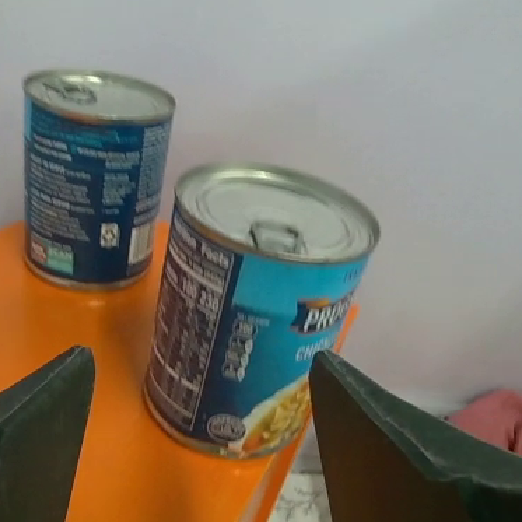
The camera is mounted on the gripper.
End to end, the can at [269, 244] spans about 13.6 cm.
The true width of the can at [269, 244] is 7.7 cm.
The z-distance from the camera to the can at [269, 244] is 19.8 cm.
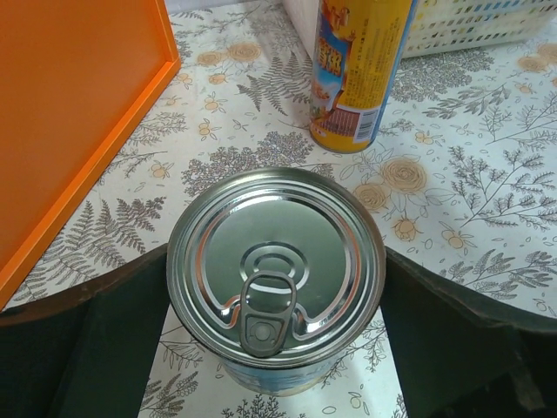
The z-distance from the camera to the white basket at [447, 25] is 34.0 cm.
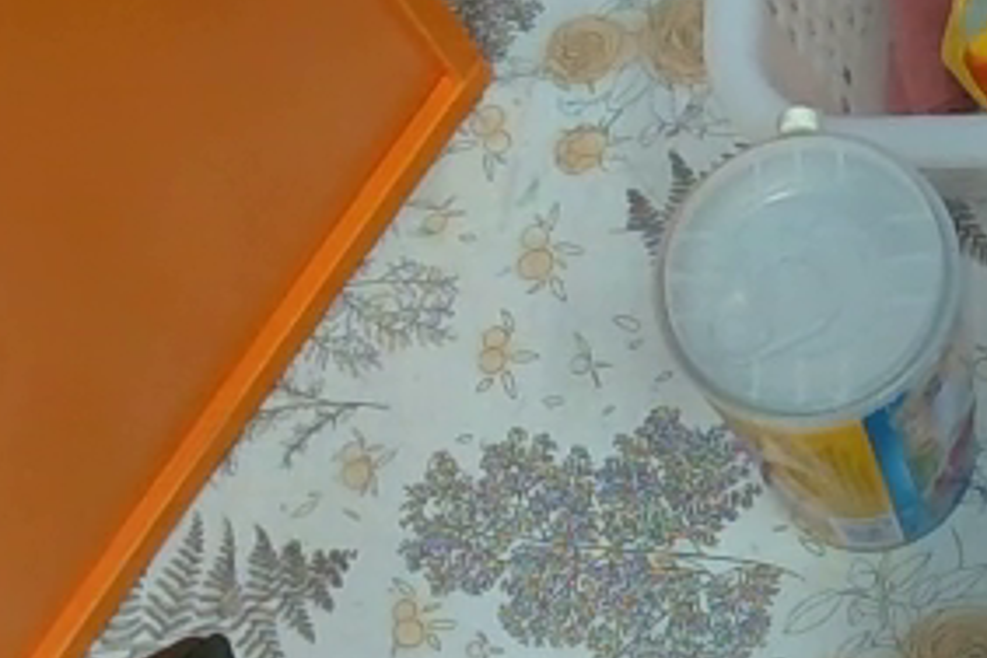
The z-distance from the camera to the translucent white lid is 29.1 cm.
